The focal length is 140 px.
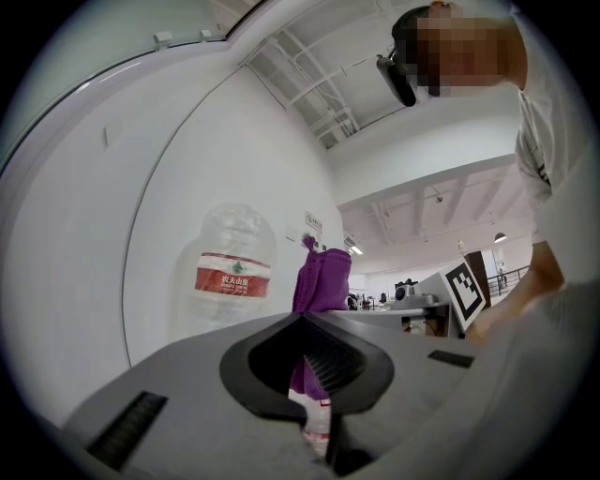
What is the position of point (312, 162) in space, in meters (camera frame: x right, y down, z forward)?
(0.145, -0.900, 1.510)

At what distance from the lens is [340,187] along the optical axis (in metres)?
1.84

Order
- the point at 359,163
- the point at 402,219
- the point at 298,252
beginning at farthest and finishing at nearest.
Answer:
the point at 402,219 → the point at 359,163 → the point at 298,252

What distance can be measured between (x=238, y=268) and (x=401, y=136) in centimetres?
234.2

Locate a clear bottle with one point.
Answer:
[230, 273]

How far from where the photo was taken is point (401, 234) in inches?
192.55

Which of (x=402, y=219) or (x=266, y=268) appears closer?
(x=266, y=268)

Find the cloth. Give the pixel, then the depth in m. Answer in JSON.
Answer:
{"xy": [321, 282], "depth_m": 0.132}

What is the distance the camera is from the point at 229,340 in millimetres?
60

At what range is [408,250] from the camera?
5.08 meters

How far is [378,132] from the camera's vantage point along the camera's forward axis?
1.64 meters

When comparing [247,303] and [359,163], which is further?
[359,163]

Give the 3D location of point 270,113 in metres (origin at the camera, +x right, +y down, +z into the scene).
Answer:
(-0.279, -1.192, 1.053)

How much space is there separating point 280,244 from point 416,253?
6.35m

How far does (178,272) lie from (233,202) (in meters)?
0.40

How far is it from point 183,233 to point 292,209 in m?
0.72

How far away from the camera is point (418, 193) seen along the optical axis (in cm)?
282.0

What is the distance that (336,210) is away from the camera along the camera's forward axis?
172.5 centimetres

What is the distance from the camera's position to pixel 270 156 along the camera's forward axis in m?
0.93
